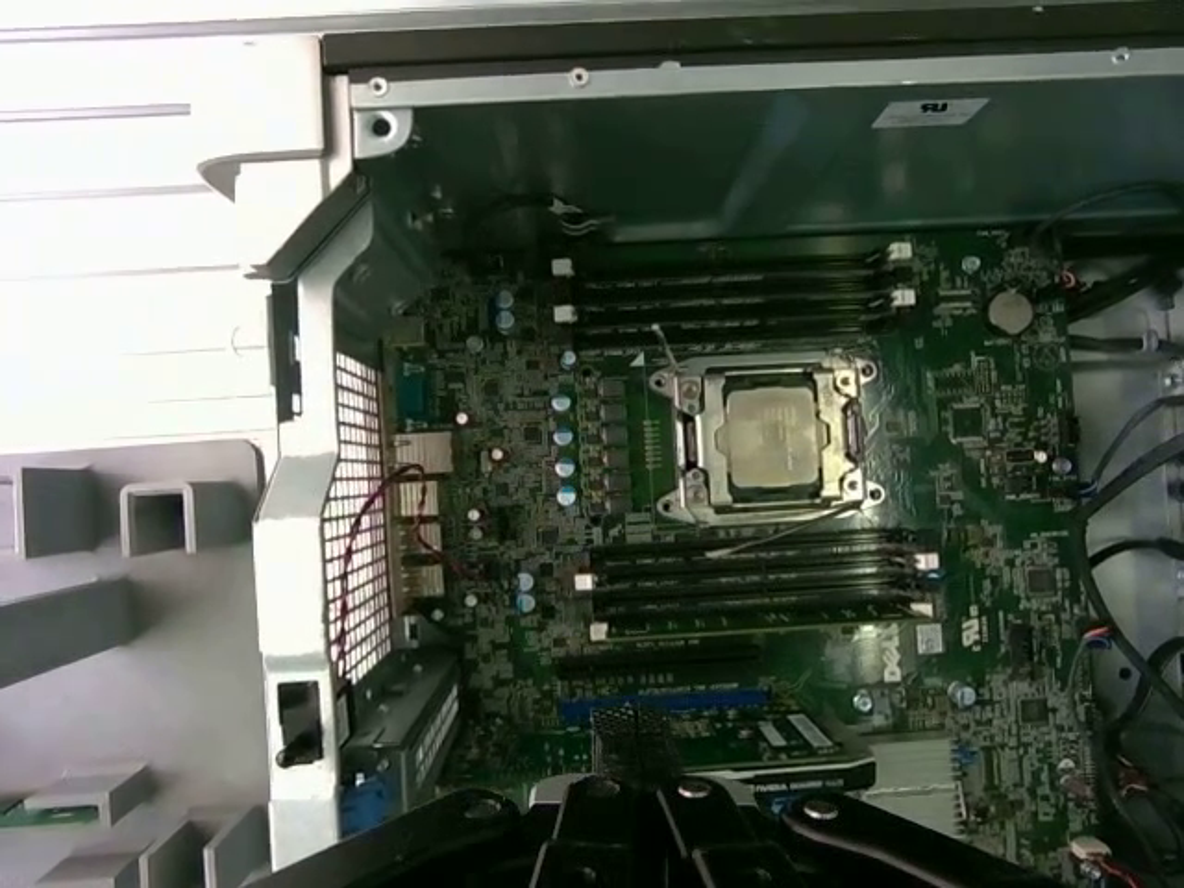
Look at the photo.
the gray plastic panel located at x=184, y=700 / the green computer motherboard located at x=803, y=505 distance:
29.5 centimetres
